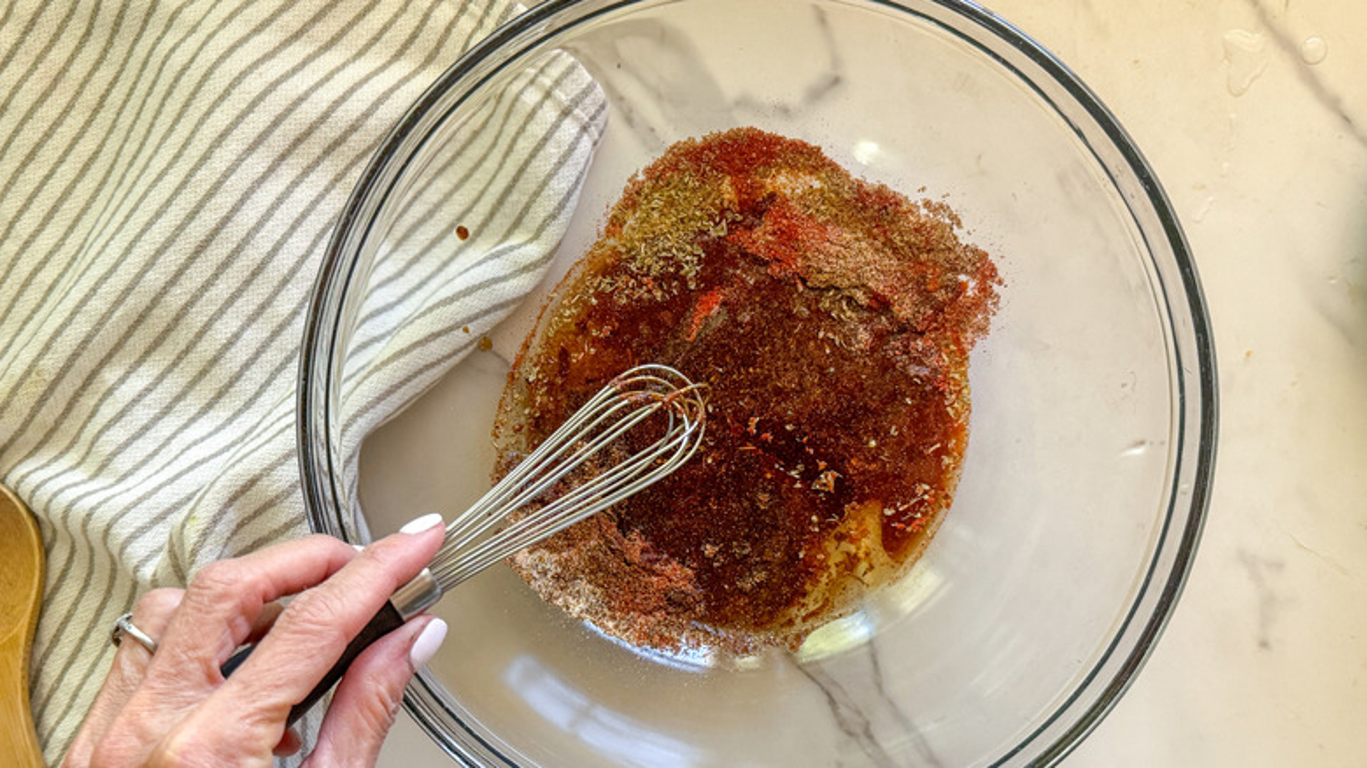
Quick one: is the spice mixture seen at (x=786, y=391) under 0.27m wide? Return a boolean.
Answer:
True
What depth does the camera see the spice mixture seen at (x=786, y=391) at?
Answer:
Roughly 36.0cm.
